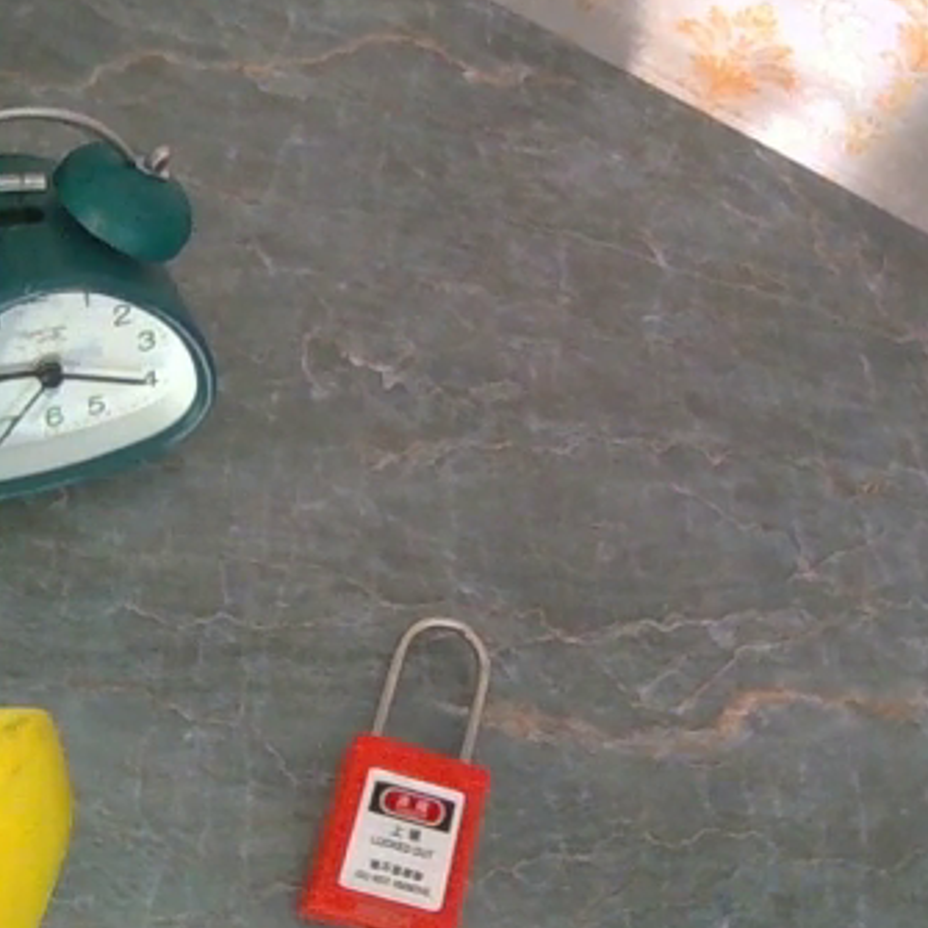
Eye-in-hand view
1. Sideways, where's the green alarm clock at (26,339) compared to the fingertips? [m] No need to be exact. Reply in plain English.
The side offset from the fingertips to the green alarm clock at (26,339) works out to 0.14 m left.
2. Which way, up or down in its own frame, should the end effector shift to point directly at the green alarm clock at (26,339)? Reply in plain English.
To aim directly at the green alarm clock at (26,339), the end effector must shift, in its own frame, down.
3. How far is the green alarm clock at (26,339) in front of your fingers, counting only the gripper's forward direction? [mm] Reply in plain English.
The forward offset of the green alarm clock at (26,339) from the gripper's fingertips along the gripper's pointing direction is 183 mm.
